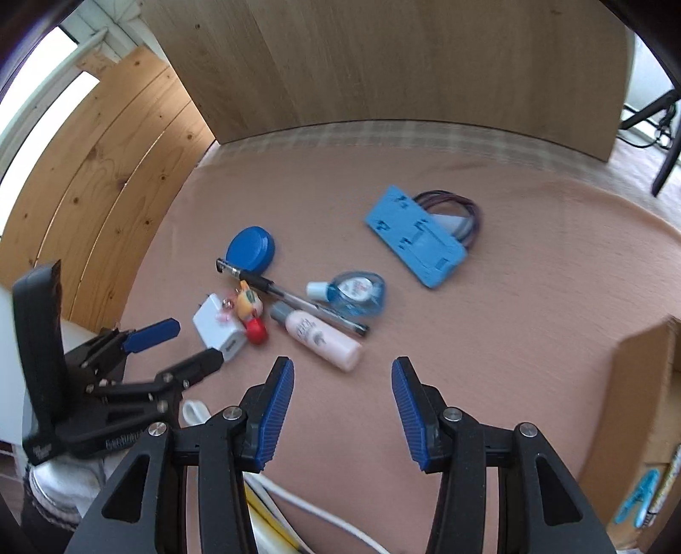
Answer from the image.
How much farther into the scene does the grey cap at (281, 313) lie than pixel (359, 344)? 0.027 m.
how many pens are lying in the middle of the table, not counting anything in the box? just one
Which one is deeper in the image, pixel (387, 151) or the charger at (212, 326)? The farther one is pixel (387, 151).
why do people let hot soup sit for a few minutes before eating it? So it cools down enough not to burn their mouth.
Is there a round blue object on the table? Yes, there's a round blue object on the table.
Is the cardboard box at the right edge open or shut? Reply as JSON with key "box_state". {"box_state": "open"}
